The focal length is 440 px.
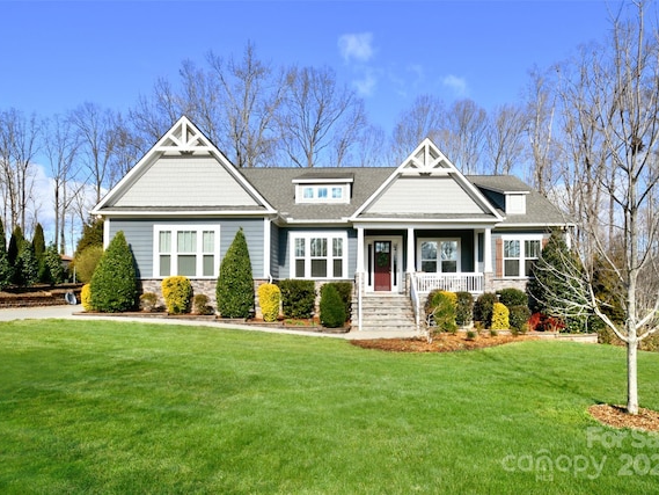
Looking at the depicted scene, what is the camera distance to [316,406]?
602 centimetres

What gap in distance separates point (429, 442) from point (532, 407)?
7.19ft

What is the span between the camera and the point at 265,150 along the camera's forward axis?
1381 inches

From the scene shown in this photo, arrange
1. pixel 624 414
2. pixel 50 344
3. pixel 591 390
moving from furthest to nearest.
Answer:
pixel 50 344, pixel 591 390, pixel 624 414

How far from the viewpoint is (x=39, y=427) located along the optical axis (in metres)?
5.02

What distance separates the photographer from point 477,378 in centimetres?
790

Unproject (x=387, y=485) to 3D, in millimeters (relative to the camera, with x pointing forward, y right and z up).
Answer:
(3872, 513, -2102)

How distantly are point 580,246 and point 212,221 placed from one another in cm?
1277

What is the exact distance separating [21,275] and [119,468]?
25.0 metres

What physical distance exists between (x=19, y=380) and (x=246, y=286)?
8.59m

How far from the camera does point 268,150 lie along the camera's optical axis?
35.3 meters

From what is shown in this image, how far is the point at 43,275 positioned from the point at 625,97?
30.3m

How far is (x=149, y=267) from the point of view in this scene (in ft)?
53.6

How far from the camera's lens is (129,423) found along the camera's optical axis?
520 centimetres

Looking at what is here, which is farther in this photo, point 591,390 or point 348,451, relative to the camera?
point 591,390

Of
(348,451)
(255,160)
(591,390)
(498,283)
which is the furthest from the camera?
(255,160)

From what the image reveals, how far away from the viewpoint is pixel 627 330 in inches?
236

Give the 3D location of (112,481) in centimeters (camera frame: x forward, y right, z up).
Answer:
(386, -189, -205)

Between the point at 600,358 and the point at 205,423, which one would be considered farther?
the point at 600,358

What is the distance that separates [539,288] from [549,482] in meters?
14.2

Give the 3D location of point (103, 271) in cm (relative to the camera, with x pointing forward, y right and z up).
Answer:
(1517, -776, -84)

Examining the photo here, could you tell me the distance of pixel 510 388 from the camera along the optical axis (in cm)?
718
